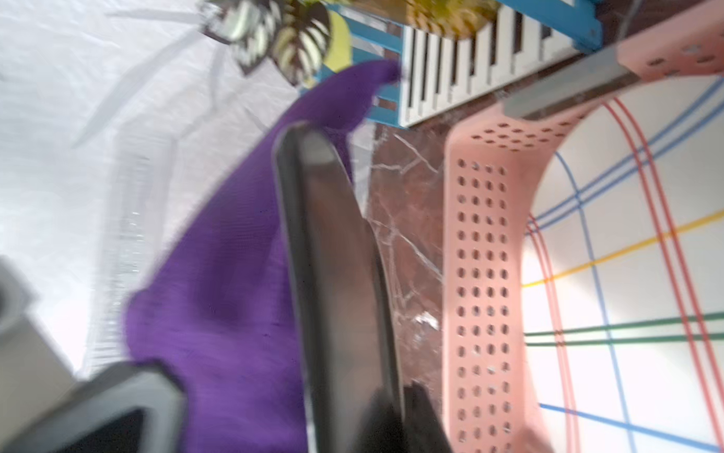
What's the z-distance of the surface at column 500, row 283 from the camera? About 312mm
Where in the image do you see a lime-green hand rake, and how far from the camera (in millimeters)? Not in the image
Measure the cloth at column 223, row 317 to the surface at column 98, row 183, straight line. About 549mm
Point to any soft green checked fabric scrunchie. Soft green checked fabric scrunchie not visible
